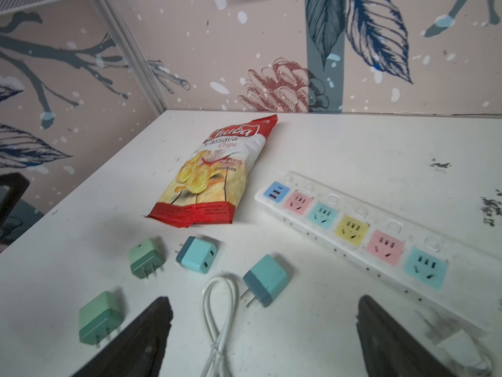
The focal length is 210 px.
Given the long power strip and the green plug at (x=147, y=259), the object more distant from the gripper's fingertips is the green plug.
If the long power strip were picked up and set down at the teal plug at (x=197, y=254), it would have traveled across the image to the left.
